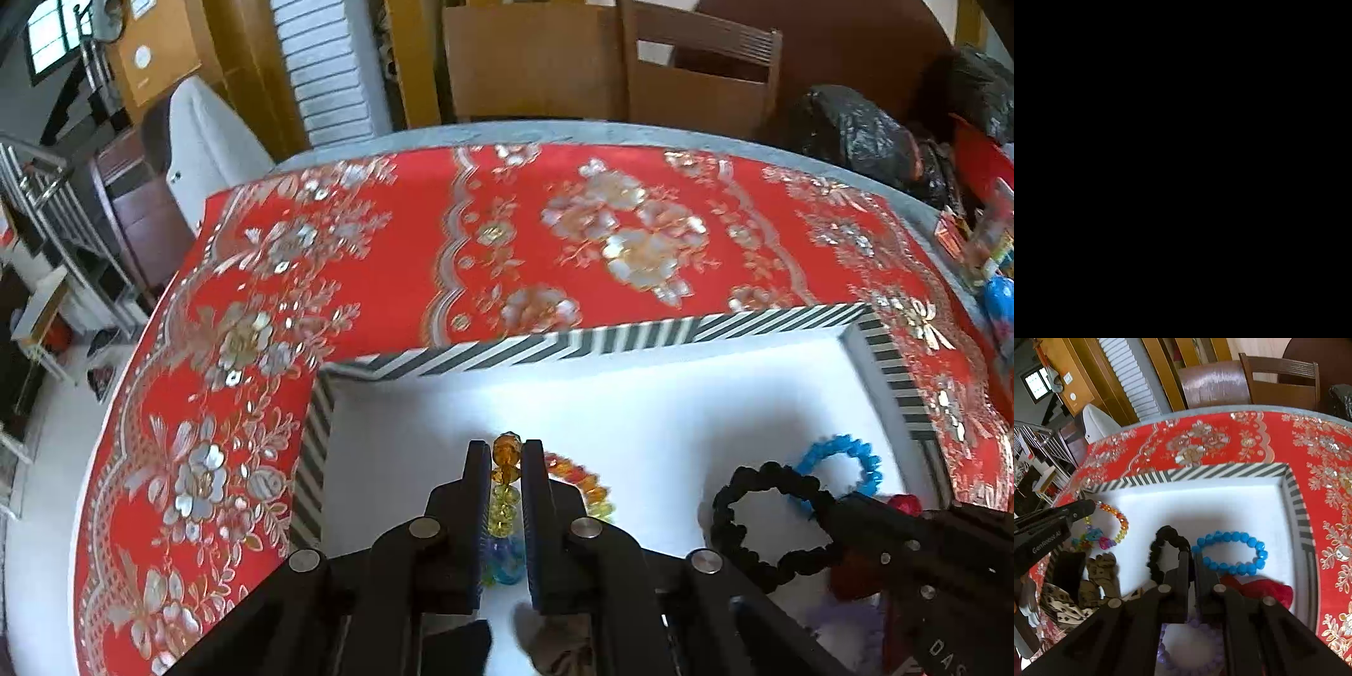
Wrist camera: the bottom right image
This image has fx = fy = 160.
the surface at (1168, 437) observed depth	0.339 m
the surface at (1231, 442) observed depth	0.259 m
the surface at (1196, 382) observed depth	0.647 m
the surface at (1170, 567) observed depth	0.156 m
the surface at (1265, 549) observed depth	0.137 m
the surface at (1163, 398) observed depth	0.919 m
measured depth of the surface at (1232, 555)	0.145 m
